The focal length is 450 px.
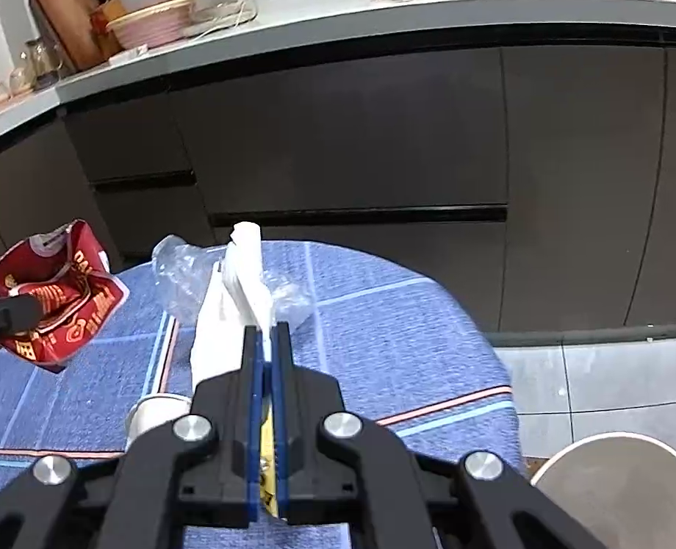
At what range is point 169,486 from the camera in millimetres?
65

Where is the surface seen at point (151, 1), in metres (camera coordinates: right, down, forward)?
(-0.609, -0.921, 1.234)

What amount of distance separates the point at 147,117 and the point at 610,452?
1.030m

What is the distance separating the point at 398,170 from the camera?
2.824 ft

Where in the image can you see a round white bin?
[633,514]

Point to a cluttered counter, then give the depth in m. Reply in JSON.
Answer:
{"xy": [339, 22], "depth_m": 0.700}

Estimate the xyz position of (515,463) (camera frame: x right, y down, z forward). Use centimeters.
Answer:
(12.5, 13.0, 27.6)

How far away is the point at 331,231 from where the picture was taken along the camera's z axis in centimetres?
98.7

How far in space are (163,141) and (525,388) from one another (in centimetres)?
101.3

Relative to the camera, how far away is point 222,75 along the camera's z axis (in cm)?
81.6

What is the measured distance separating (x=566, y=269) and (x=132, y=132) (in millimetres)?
1035

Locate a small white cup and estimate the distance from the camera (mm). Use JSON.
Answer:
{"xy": [156, 410], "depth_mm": 281}

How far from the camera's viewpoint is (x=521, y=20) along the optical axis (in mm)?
626

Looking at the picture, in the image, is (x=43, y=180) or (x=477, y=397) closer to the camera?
(x=477, y=397)

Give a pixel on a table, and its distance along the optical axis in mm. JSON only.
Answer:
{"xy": [389, 335], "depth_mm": 397}

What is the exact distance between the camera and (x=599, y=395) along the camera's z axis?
900 mm

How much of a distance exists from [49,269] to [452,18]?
0.712 meters

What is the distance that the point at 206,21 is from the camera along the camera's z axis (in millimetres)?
1100

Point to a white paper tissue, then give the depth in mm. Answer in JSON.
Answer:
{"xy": [236, 300], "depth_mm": 153}

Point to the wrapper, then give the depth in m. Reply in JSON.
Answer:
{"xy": [61, 300], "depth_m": 0.196}

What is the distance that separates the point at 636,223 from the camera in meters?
0.797

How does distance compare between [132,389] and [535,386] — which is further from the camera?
[535,386]

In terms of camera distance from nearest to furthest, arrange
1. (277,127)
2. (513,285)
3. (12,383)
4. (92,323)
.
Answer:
(92,323)
(12,383)
(277,127)
(513,285)
